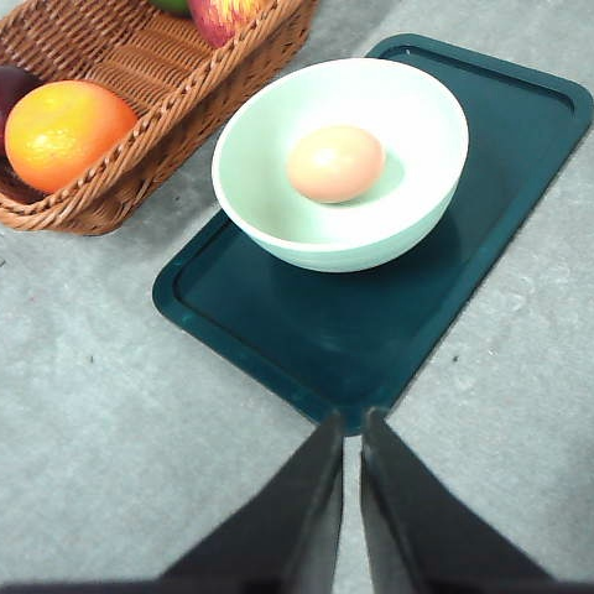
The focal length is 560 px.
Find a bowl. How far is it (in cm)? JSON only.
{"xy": [316, 233], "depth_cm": 32.5}
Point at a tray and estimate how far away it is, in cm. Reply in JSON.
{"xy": [489, 186], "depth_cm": 33.6}
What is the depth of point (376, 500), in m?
0.094
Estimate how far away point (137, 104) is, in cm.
41.9
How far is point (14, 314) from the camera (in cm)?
34.8
